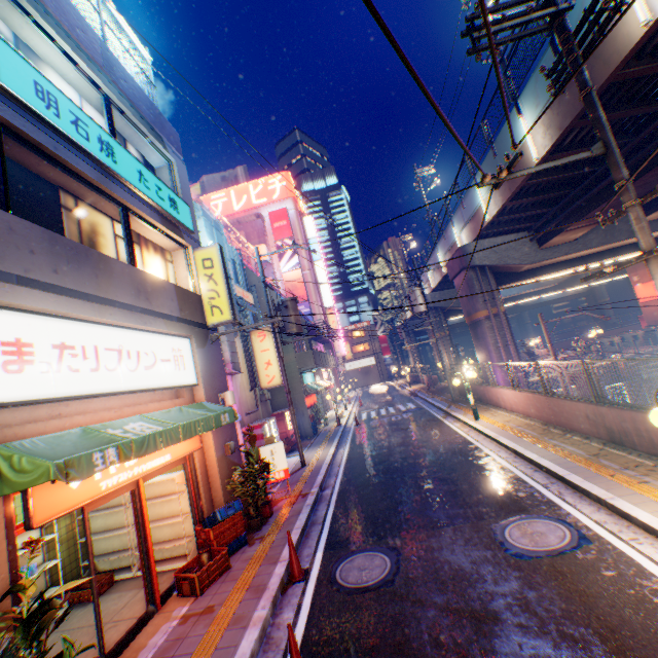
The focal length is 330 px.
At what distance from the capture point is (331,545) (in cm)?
732

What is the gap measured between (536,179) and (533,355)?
1426cm

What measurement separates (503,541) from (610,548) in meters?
1.55

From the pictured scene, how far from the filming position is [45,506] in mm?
4449

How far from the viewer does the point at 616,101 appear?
33.8 ft

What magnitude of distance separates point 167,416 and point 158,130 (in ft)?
28.6

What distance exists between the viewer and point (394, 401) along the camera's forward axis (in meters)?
30.3

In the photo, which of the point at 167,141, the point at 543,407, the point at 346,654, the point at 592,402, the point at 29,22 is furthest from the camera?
the point at 543,407

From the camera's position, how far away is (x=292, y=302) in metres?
14.6

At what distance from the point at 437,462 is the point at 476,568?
18.9ft

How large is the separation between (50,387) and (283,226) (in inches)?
1685

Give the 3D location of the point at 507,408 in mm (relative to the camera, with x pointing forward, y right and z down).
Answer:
(14945, 8103, 3620)

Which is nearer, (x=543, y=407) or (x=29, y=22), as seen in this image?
(x=29, y=22)

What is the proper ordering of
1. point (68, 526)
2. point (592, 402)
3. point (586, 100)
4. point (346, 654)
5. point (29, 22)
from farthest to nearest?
point (592, 402) → point (68, 526) → point (29, 22) → point (586, 100) → point (346, 654)

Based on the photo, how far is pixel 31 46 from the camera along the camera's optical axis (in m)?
6.75

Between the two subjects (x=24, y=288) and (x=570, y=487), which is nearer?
(x=24, y=288)

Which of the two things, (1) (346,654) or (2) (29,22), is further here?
(2) (29,22)

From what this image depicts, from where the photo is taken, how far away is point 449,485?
896 centimetres

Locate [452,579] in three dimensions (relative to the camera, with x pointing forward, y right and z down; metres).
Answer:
(5.33, 2.01, 4.06)

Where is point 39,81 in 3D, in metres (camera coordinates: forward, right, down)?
(5.80, -5.10, -4.36)

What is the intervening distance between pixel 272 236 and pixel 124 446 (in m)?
43.9

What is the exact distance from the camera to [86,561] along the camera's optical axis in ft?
25.8

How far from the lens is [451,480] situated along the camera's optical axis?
30.4ft
